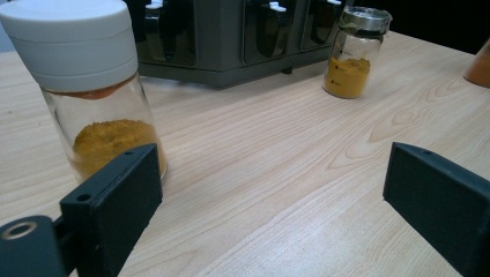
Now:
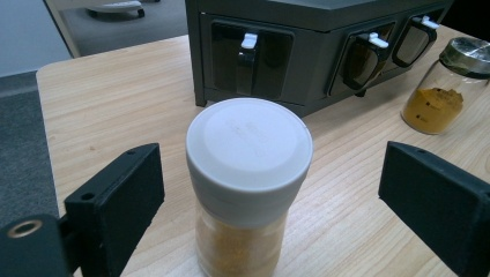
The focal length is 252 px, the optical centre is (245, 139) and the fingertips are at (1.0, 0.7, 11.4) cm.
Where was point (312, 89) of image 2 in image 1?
[224, 54]
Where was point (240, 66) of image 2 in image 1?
[150, 33]
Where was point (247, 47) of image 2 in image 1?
[152, 8]
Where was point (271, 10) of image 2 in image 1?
out of view
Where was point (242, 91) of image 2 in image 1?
[155, 57]
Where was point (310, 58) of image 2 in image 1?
[213, 17]
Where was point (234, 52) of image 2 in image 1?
[140, 20]
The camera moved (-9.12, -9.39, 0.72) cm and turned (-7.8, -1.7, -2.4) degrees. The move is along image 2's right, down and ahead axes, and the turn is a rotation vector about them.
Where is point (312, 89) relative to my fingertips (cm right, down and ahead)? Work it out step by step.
Same point in image 1: (224, 54)
Lens distortion: small
Without the rotation = (224, 54) rotated by (7.8, 1.7, 2.4) degrees = (235, 13)
Parallax in x = 235 − 312 = -77 px
Pixels from centre = 235 − 245 = -10 px
Depth = (focal length × move right − pixels from centre × move ahead) / parallax = (252 × (-9.12) − (-10) × 0.72) / (-77) = (-2298.24 − (-7.2)) / (-77) = -2291.04 / (-77) = 29.8 cm
Right of the camera = (x − centre x) × depth / focal length = (312 − 245) × 29.8 / 252 = 7.9 cm
Down from the camera = (y − centre y) × depth / focal length = (89 − 139) × 29.8 / 252 = -5.9 cm
Offset = (right, down, depth) − fingertips = (7.9, -5.9, 29.8) − (1.0, 0.7, 11.4) = (6.9, -6.6, 18.4) cm
Would closing now pinch that exact spot? no
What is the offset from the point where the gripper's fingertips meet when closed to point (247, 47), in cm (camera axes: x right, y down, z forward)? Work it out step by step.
Same point in image 1: (152, 8)
Lens distortion: small
Without the rotation = (152, 8) rotated by (7.8, 1.7, 2.4) degrees = (159, -42)
Parallax in y = -42 − 47 = -89 px
Pixels from centre = -42 − 139 = -181 px
Depth = (focal length × move down − pixels from centre × move ahead) / parallax = (252 × (-9.39) − (-181) × 0.72) / (-89) = (-2366.28 − (-130.32)) / (-89) = -2235.96 / (-89) = 25.1 cm
Right of the camera = (x − centre x) × depth / focal length = (247 − 245) × 25.1 / 252 = 0.2 cm
Down from the camera = (y − centre y) × depth / focal length = (47 − 139) × 25.1 / 252 = -9.2 cm
Offset = (right, down, depth) − fingertips = (0.2, -9.2, 25.1) − (1.0, 0.7, 11.4) = (-0.8, -9.9, 13.7) cm
Would closing now pinch that exact spot? no
